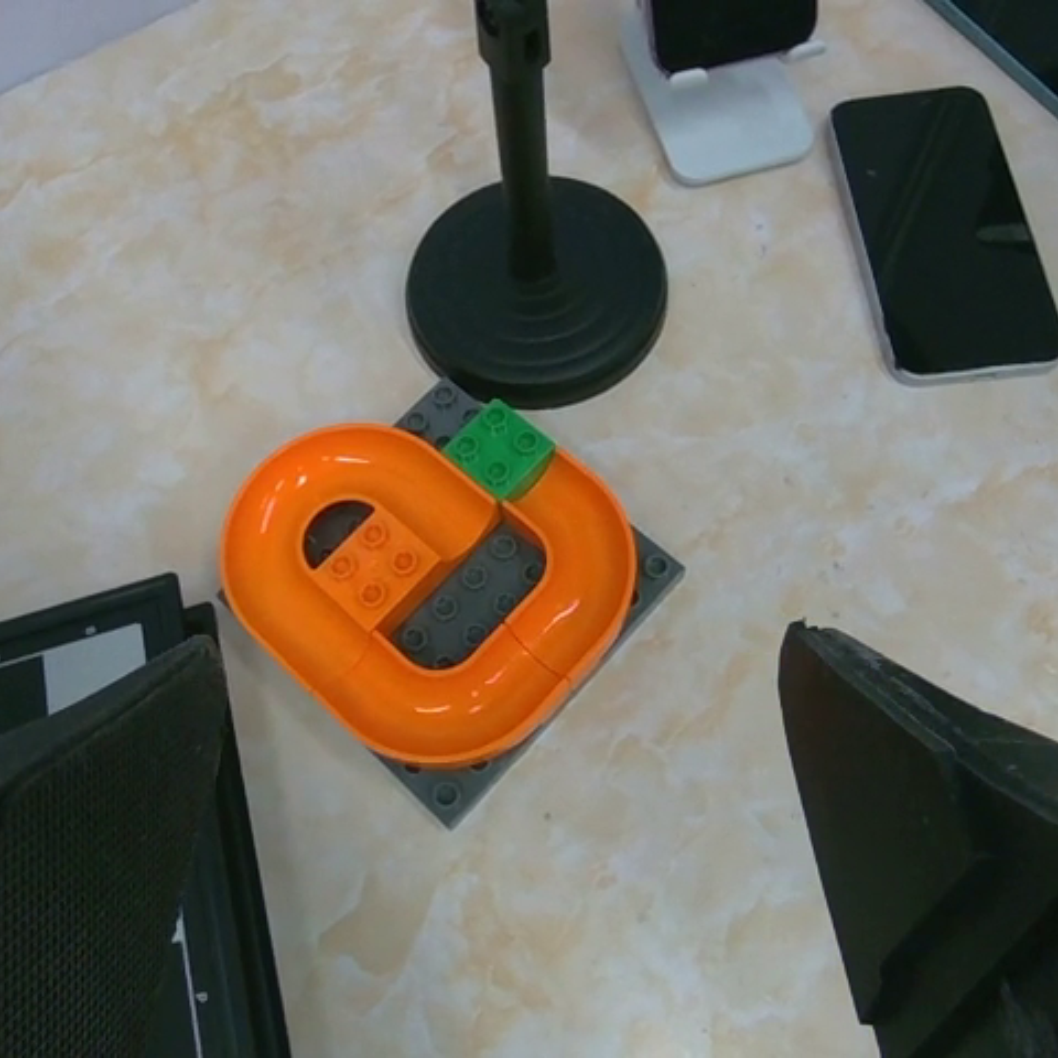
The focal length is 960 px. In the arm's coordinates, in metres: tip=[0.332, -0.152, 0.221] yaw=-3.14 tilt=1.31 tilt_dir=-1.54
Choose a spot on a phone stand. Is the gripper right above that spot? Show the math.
Phone stand: at (728, 115)
Spot straight below the gripper: (572, 832)
Offset right in the image ≈ 0.081 m
Offset up in the image ≈ 0.314 m
Image right, in the arm's axes = (cos(yaw), sin(yaw)) = (cos(-3.14), sin(-3.14)) = (-1.000, -0.002)
Image up, in the arm's axes = (-sin(yaw), cos(yaw)) = (0.002, -1.000)
Move = offset right · image right + offset up · image up = 0.081 · (-1.000, -0.002) + 0.314 · (0.002, -1.000) = (-0.080, -0.314) m
New position = tip + move = (0.332, -0.152) + (-0.080, -0.314) = (0.252, -0.466) m
Distance to move = √((-0.080)² + (-0.314)²) = 0.324 m
Lined up (within 0.02 m)? 0.324 ≥ 0.02, so no
